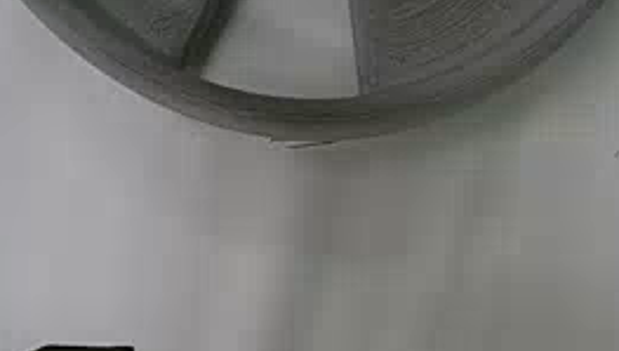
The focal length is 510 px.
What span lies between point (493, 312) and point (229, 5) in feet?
0.62

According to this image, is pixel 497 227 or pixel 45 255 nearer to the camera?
pixel 497 227

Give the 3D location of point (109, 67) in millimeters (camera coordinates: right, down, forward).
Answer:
(-76, -42, 206)

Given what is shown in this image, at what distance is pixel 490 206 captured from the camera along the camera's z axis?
23.2 centimetres

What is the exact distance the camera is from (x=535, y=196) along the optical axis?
9.01 inches

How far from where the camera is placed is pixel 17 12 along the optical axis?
0.858 ft

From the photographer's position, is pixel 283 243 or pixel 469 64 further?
pixel 283 243

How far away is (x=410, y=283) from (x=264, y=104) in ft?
0.36

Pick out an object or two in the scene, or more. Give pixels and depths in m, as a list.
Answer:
- wheel (446, 8): 0.213 m

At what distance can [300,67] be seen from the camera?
23.8cm

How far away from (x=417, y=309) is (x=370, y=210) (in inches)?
2.05

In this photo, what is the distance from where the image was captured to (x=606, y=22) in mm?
223

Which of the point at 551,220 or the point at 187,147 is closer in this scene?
the point at 551,220

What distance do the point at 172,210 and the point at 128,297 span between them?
0.05 m

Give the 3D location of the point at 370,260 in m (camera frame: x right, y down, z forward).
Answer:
(0.029, 0.040, 0.240)

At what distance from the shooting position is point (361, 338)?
24.2 centimetres

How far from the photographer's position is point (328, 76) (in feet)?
0.77

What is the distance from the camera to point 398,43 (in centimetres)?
21.8
